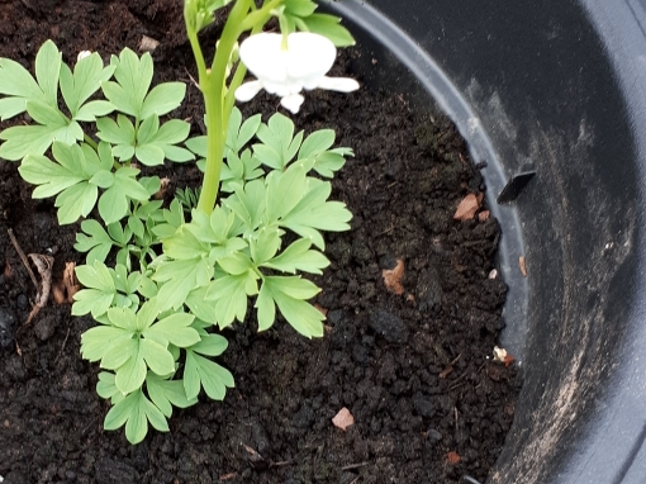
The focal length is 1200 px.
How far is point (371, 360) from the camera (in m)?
0.495
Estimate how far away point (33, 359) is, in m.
0.499
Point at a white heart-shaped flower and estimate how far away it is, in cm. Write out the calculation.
Position in the image: (289, 67)
Edges: (241, 60), (357, 82)
Apparent size = √((357 - 241)² + (82 - 60)²) = 118 px
True size ≈ 3.4 cm
Distance = focal length · true size / apparent size = 1200 · 3.4 / 118 = 34.6 cm
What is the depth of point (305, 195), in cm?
43.0
